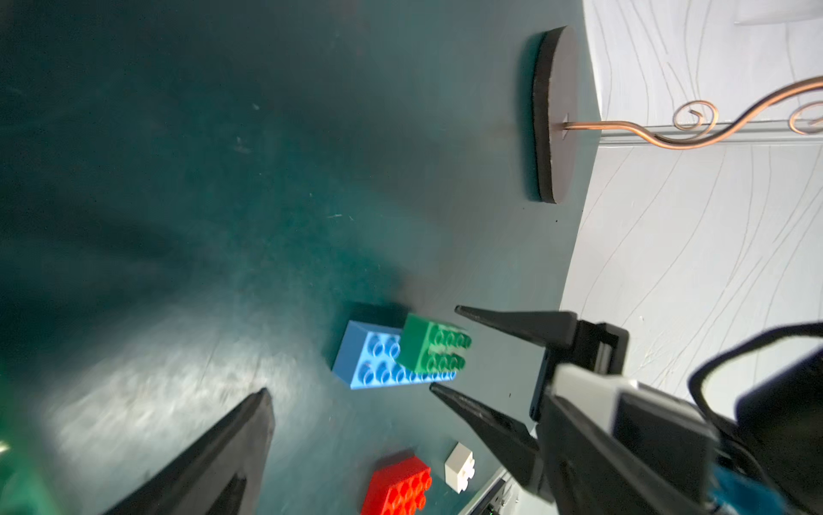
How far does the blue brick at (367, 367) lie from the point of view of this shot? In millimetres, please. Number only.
171
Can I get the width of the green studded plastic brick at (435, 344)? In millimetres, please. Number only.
32
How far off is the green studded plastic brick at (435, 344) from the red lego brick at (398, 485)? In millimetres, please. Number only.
130
